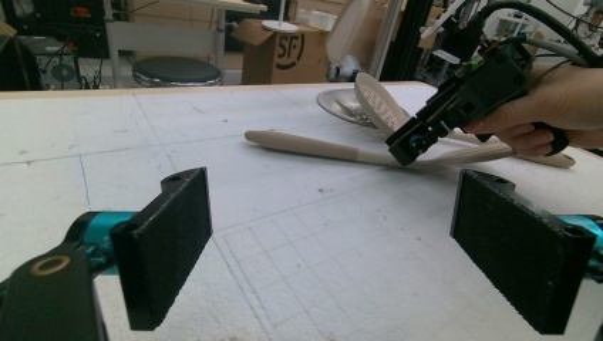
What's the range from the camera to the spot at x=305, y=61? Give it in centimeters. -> 198.4
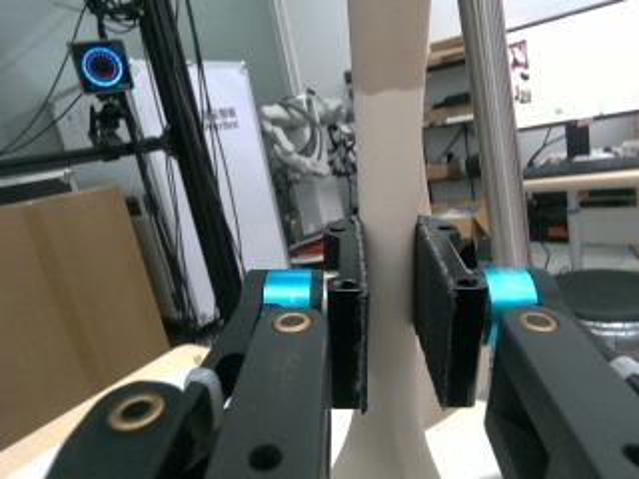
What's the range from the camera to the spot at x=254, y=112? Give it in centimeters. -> 250.2
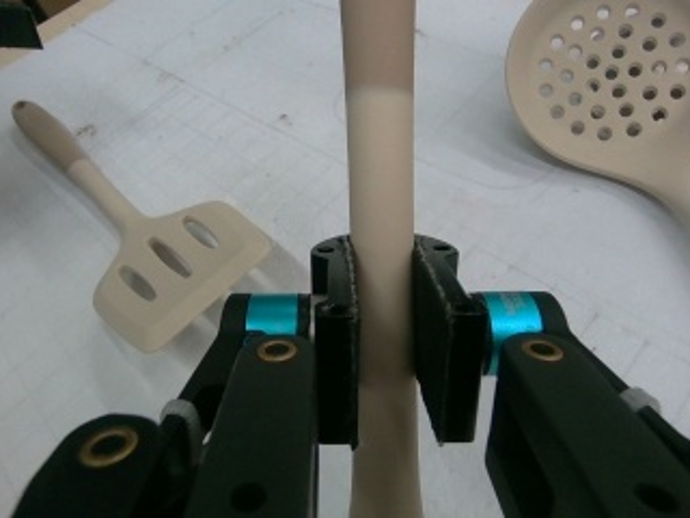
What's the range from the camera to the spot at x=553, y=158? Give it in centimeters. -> 24.4
